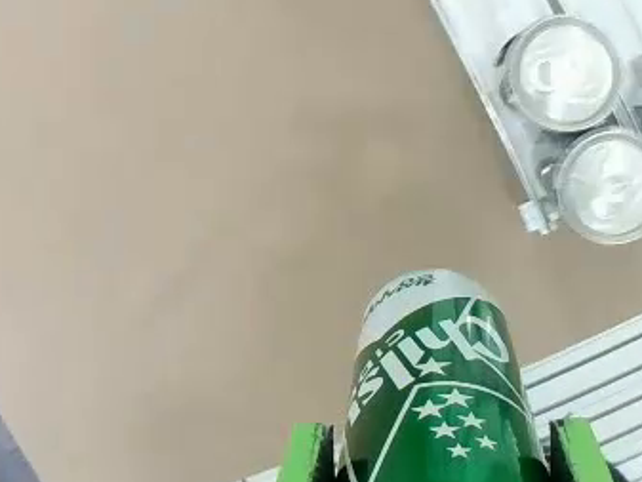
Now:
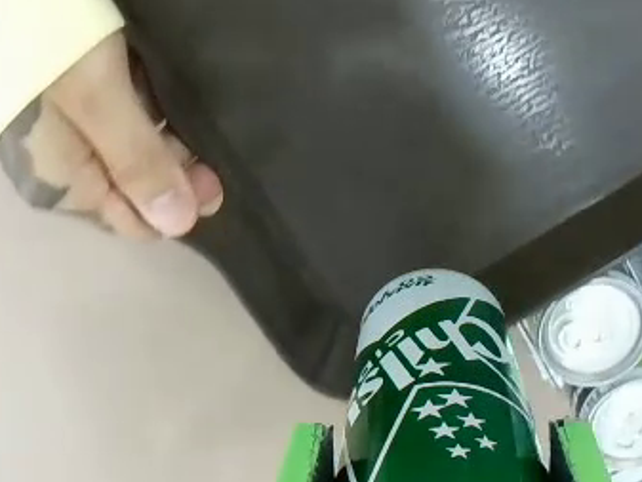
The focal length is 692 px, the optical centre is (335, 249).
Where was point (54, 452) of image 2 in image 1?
[27, 287]
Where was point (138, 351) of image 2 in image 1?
[130, 173]
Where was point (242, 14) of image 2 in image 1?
out of view
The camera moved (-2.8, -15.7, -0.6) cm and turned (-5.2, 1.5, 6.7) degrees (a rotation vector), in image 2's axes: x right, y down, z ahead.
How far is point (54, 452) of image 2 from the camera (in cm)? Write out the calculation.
Match in image 1: (27, 287)
Lens distortion: too large to triangulate
Depth by eye: about 53.4 cm
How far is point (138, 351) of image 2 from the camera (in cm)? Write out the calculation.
Match in image 1: (130, 173)
Lens distortion: too large to triangulate
Depth by eye: about 49.2 cm
